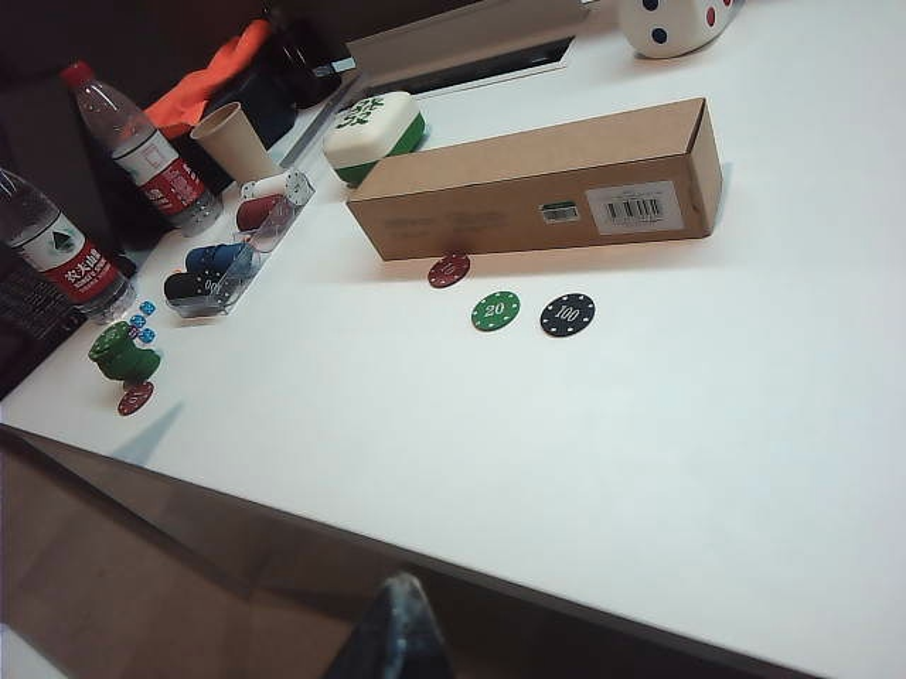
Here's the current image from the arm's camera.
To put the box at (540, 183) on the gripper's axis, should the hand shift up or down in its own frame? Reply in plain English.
To aim directly at the box at (540, 183), the end effector must shift, in its own frame, down.
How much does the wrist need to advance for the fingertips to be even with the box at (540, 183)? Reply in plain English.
Along where the gripper points, the separation between its tips and the box is 384 mm.
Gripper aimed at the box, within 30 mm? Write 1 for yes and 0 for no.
0
